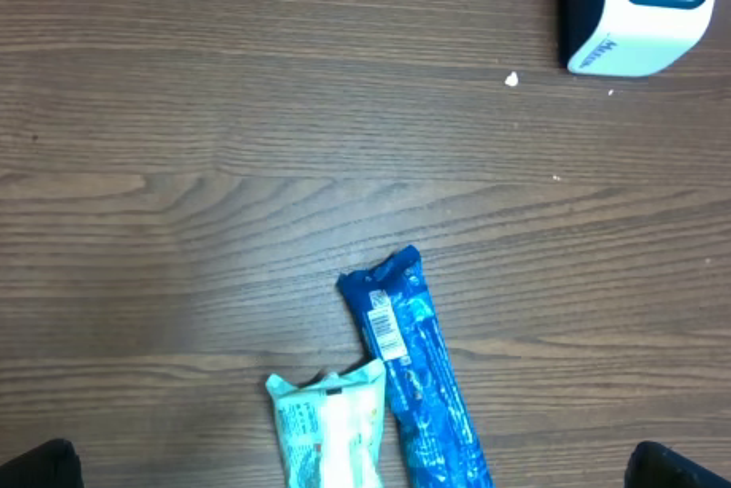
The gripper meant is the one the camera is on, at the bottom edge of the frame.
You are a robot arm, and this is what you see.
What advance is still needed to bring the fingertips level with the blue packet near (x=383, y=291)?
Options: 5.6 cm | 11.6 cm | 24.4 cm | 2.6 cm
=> 24.4 cm
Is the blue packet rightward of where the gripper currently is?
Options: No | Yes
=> Yes
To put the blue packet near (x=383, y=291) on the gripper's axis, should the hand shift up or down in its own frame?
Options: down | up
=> down
